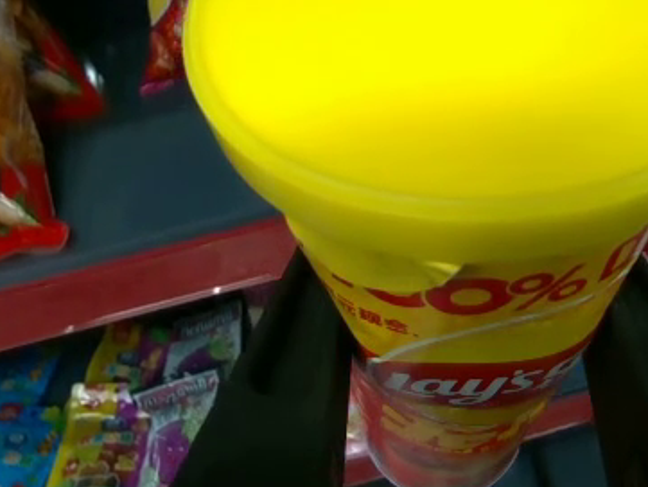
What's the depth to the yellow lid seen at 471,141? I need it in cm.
5.4 centimetres.
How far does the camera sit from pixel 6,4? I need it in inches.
17.5 inches.
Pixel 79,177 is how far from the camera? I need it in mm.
444 millimetres.
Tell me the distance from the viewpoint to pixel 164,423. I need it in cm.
73.1 centimetres.
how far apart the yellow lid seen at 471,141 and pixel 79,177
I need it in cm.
43.2 centimetres.
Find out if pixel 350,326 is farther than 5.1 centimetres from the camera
Yep.
